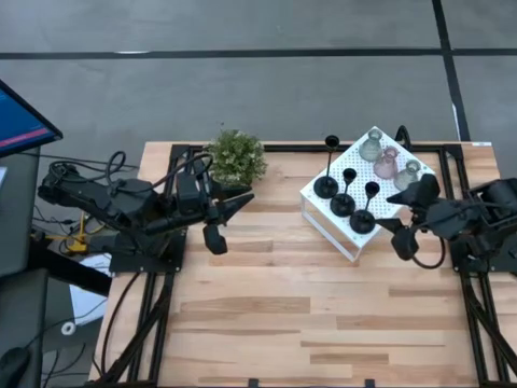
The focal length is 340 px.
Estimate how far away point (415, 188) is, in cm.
64.1
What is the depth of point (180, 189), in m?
0.558
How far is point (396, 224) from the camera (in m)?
0.670
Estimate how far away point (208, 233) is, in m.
0.578
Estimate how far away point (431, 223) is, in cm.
65.7
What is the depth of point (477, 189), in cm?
59.8
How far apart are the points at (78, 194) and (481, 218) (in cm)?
73.9
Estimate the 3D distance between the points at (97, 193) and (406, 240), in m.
0.587
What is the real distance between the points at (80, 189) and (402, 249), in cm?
62.9
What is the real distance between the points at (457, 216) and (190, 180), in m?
0.442
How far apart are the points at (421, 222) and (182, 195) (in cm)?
44.2
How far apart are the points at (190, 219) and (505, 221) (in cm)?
54.0
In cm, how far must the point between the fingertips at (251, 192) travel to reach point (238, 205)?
3.4
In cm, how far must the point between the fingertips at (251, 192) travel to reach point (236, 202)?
3.5
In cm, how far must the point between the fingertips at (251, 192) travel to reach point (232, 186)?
3.7
